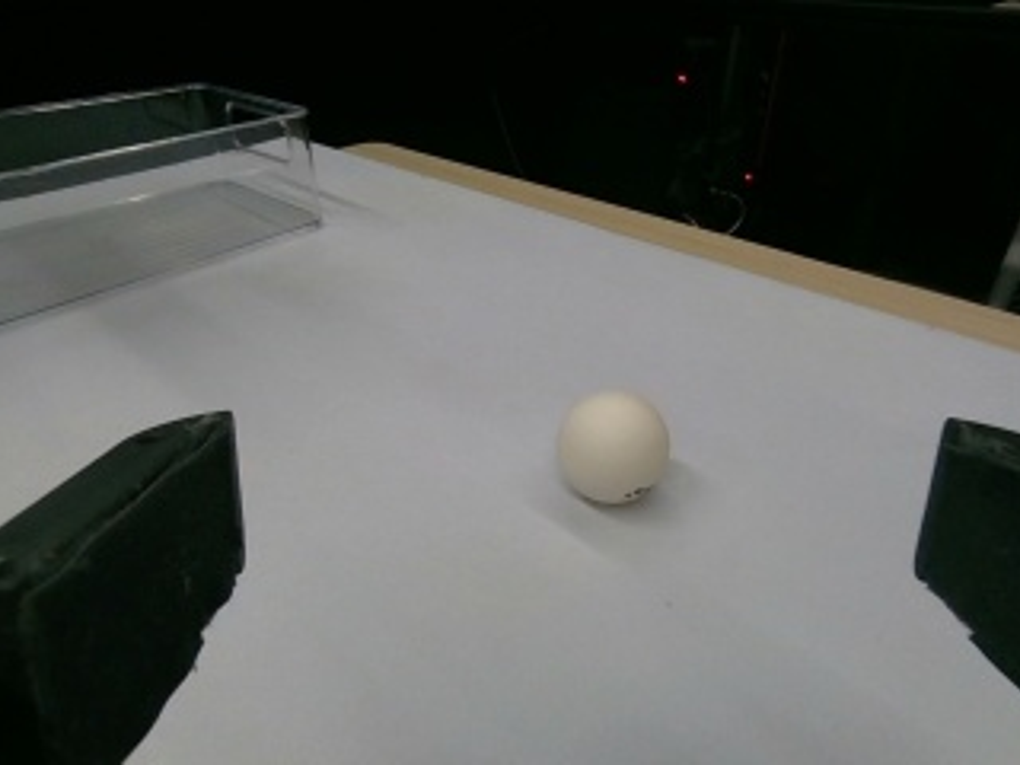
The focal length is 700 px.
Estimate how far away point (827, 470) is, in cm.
26.5
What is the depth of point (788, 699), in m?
0.187
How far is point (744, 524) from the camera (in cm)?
24.2
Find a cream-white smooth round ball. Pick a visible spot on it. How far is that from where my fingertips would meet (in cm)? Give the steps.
Where the fingertips would meet: at (563, 422), depth ≈ 11.2 cm
Cream-white smooth round ball: at (616, 435), depth ≈ 23.0 cm
Ahead = object depth - fingertip depth = 23.0 - 11.2 = 11.8 cm
Right of the fingertips ≈ 2.7 cm
Down from the fingertips ≈ 1.1 cm
Total distance = √(ahead² + right² + down²) = √(11.8² + 2.7² + 1.1²) = 12.2 cm
